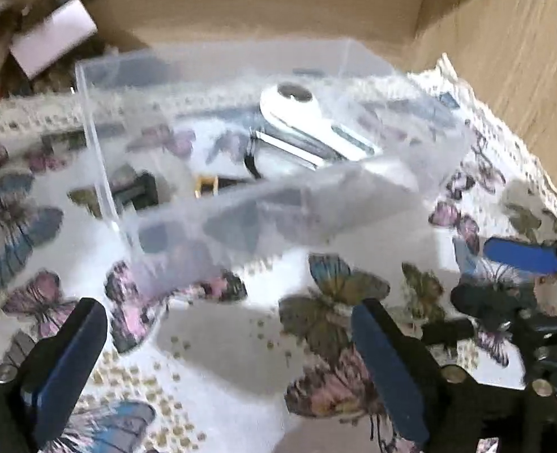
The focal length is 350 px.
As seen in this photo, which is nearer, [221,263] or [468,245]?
[221,263]

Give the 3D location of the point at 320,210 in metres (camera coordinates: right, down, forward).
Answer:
(0.024, -0.009, 0.196)

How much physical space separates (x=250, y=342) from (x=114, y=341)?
0.072 m

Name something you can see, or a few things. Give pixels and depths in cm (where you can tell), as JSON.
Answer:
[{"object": "butterfly cloth", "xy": [218, 380], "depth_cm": 16.0}, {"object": "clear plastic box", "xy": [286, 205]}, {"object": "gold band", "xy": [209, 182]}]

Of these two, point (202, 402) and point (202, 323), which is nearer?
point (202, 402)

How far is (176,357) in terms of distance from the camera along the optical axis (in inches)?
6.40

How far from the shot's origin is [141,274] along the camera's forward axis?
0.158 meters

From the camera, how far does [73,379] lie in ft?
0.241

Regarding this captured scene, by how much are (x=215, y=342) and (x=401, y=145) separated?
0.755 ft

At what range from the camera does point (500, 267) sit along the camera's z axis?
0.249 m

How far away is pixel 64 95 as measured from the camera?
21.6 centimetres

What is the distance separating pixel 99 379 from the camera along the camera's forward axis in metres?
0.144

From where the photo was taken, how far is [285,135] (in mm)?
286

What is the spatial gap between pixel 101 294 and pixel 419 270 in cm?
20.8

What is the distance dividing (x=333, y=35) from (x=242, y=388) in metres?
0.413

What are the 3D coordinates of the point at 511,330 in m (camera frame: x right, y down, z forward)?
(0.115, 0.051, 0.136)

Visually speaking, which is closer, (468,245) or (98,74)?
(98,74)

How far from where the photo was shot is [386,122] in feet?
0.987
